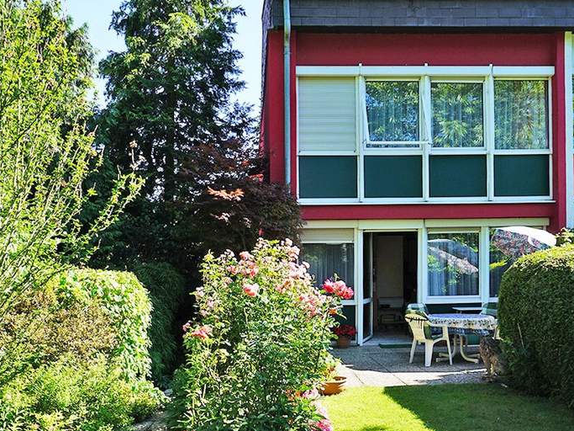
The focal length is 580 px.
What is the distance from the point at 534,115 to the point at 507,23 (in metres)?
2.00

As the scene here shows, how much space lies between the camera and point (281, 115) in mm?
11466

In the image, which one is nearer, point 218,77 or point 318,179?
point 318,179

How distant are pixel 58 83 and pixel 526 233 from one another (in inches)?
293

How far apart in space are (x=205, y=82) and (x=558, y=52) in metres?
8.92

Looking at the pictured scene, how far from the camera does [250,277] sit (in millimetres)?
5775

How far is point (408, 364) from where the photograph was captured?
9.61 metres

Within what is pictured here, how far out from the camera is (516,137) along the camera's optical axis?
1231cm

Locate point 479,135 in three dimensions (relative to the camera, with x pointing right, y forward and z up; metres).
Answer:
(3.94, 12.18, 1.63)

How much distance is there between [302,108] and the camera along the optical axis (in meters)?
11.6

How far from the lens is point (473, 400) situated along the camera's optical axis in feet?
23.0

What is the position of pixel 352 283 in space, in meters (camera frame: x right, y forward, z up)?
(1.33, 11.86, -1.38)

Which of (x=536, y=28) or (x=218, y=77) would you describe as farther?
(x=218, y=77)

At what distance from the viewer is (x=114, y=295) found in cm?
686

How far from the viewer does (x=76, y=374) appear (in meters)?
5.72

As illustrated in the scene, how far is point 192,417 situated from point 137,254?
849cm

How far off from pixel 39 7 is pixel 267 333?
3617 millimetres

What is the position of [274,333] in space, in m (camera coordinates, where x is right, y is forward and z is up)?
(-0.12, 5.22, -1.07)

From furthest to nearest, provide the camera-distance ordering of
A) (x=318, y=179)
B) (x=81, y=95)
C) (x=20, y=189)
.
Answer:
(x=318, y=179) > (x=81, y=95) > (x=20, y=189)

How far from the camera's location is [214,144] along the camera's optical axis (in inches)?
446

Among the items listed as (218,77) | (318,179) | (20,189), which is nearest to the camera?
(20,189)

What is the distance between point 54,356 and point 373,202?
7224mm
